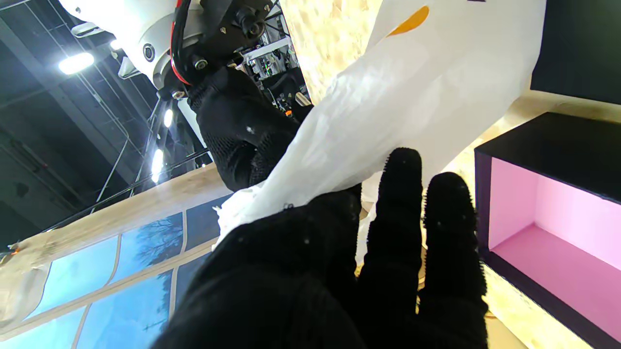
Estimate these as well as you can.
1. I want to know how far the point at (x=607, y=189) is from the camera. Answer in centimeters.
About 13.4 cm
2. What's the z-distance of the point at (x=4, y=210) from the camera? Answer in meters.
About 2.565 m
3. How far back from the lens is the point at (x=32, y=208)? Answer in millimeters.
About 2846 mm
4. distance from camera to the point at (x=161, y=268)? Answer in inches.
About 27.5 in
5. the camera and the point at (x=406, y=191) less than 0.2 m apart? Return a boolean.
True
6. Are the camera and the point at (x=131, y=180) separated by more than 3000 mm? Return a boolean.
True
